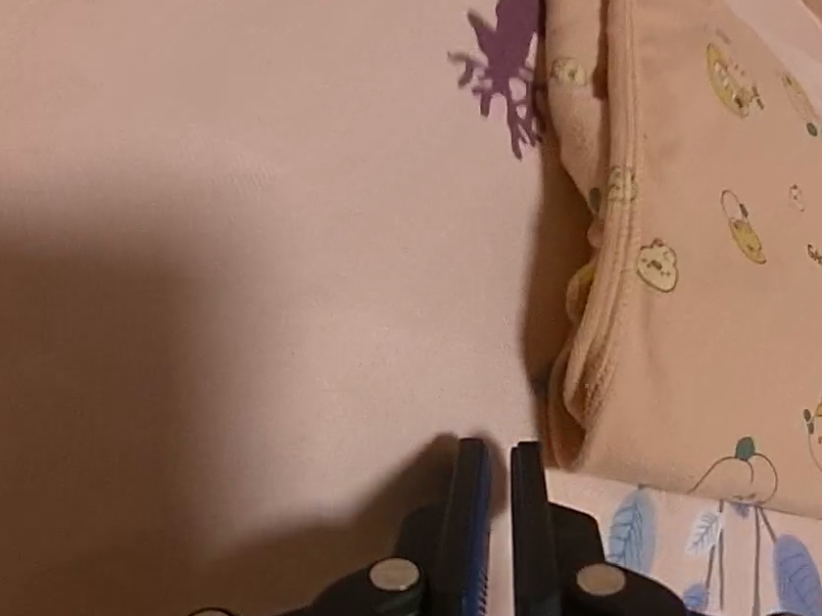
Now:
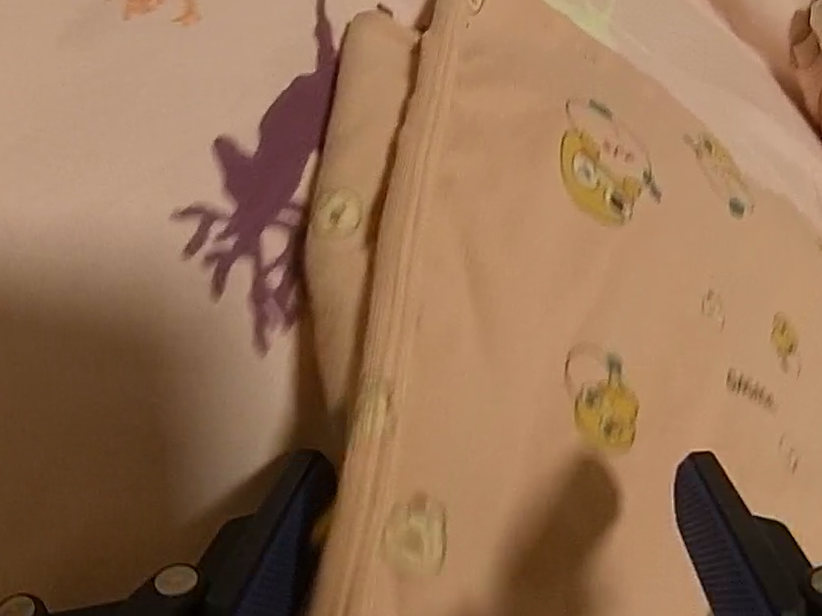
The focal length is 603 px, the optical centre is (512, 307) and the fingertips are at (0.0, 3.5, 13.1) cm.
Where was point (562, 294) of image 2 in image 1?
[712, 153]
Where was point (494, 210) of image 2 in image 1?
[670, 87]
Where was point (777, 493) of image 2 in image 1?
out of view
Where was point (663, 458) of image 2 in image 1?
[774, 286]
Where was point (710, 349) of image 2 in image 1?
[796, 224]
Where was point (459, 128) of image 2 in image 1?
[644, 30]
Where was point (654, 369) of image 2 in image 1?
[766, 224]
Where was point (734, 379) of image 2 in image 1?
[812, 251]
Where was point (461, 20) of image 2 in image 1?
out of view
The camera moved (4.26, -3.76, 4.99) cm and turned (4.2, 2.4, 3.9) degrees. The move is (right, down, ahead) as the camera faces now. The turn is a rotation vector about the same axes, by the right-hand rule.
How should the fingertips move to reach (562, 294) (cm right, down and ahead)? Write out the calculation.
Same point in image 1: (712, 153)
Lens distortion: too large to triangulate
Estimated depth ≈ 15.0 cm
Right of the camera = (x - centre x) · depth / focal length = (562 - 512) · 15.0 / 603 = 1.2 cm
Down from the camera = (y - centre y) · depth / focal length = (294 - 307) · 15.0 / 603 = -0.3 cm
From the fingertips = (right, down, depth) - fingertips = (1.2, -0.3, 15.0) - (0.0, 3.5, 13.1) = (1.2, -3.8, 1.9) cm
Between the fingers? no
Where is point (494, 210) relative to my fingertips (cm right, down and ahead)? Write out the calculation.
Same point in image 1: (670, 87)
Lens distortion: too large to triangulate
Estimated depth ≈ 14.4 cm
Right of the camera = (x - centre x) · depth / focal length = (494 - 512) · 14.4 / 603 = -0.4 cm
Down from the camera = (y - centre y) · depth / focal length = (210 - 307) · 14.4 / 603 = -2.3 cm
From the fingertips = (right, down, depth) - fingertips = (-0.4, -2.3, 14.4) - (0.0, 3.5, 13.1) = (-0.4, -5.8, 1.3) cm
Between the fingers? no
